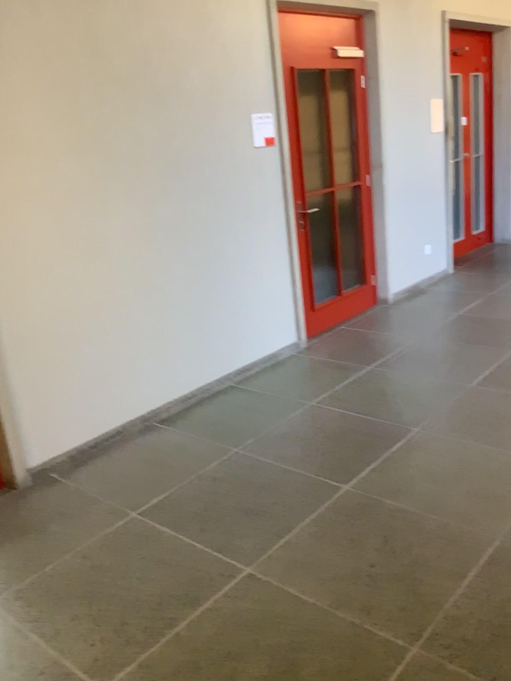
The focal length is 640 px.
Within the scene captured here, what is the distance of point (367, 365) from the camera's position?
4324 millimetres

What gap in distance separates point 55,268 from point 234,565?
1.72 metres

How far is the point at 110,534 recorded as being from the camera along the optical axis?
2741 millimetres

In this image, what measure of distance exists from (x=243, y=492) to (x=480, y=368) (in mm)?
1901

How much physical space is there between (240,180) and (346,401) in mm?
1606

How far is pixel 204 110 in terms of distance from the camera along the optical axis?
388 centimetres

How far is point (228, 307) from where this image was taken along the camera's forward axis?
4.25 meters

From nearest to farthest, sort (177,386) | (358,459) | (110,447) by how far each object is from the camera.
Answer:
(358,459)
(110,447)
(177,386)

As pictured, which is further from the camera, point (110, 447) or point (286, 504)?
point (110, 447)

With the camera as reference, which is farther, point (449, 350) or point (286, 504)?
point (449, 350)

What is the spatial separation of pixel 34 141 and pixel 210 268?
4.50 feet

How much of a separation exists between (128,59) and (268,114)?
1.20 metres

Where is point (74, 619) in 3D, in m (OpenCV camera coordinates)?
(-0.64, 0.98, 2.28)

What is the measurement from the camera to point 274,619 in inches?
85.8

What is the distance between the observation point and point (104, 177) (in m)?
3.40

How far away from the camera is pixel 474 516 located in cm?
260

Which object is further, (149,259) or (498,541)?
(149,259)

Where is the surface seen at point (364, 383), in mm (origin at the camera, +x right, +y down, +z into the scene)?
(688, 270, 4034)

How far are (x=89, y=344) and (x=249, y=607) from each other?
5.77 feet

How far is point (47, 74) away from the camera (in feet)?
10.1

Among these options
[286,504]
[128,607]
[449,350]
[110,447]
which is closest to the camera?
[128,607]

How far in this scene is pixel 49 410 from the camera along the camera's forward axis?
3350 millimetres

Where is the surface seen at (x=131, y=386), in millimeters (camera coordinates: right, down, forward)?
(-718, 267, 3735)
